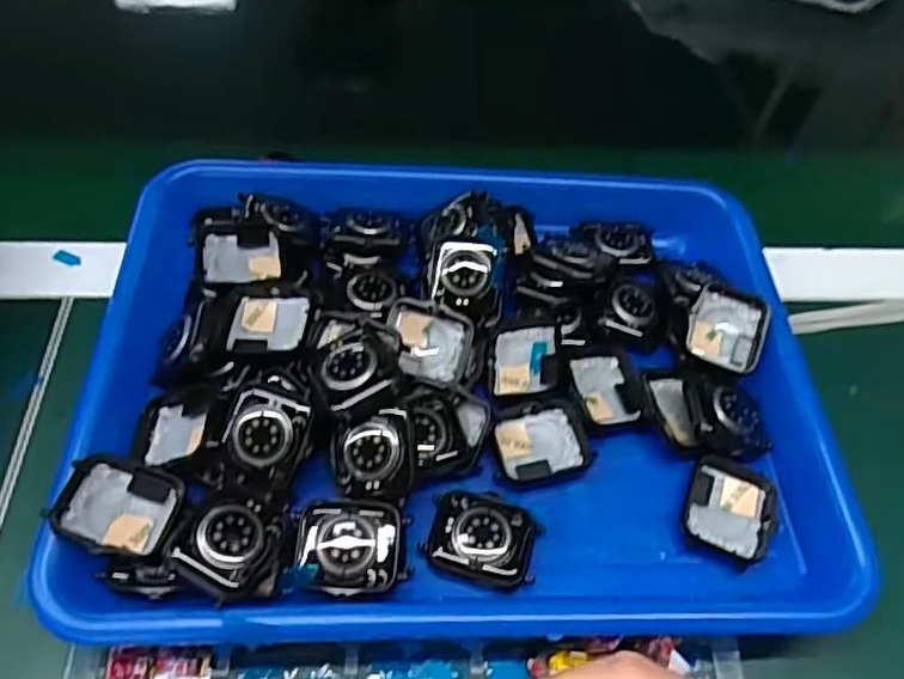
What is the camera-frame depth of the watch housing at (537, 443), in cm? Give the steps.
Edges: (494, 446), (590, 446)
Actual span across the view ≈ 4.4 cm
Apparent span = 590 - 494 = 96 px
Focal length ≈ 720 px
Distance = focal length * actual span / apparent span = 720 * 4.4 / 96 = 33.0 cm
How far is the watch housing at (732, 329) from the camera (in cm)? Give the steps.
Edges: (687, 316), (764, 342)
Actual span across the view ≈ 4.0 cm
Apparent span = sqrt((764 - 687)^2 + (342 - 316)^2) = 81 px
Distance = focal length * actual span / apparent span = 720 * 4.0 / 81 = 35.6 cm
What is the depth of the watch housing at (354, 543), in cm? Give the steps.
Edges: (288, 572), (407, 572)
Actual span across the view ≈ 4.6 cm
Apparent span = 407 - 288 = 119 px
Distance = focal length * actual span / apparent span = 720 * 4.6 / 119 = 27.8 cm
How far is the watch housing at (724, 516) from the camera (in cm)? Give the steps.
Edges: (687, 491), (775, 531)
Actual span across the view ≈ 4.2 cm
Apparent span = sqrt((775 - 687)^2 + (531 - 491)^2) = 97 px
Distance = focal length * actual span / apparent span = 720 * 4.2 / 97 = 31.2 cm
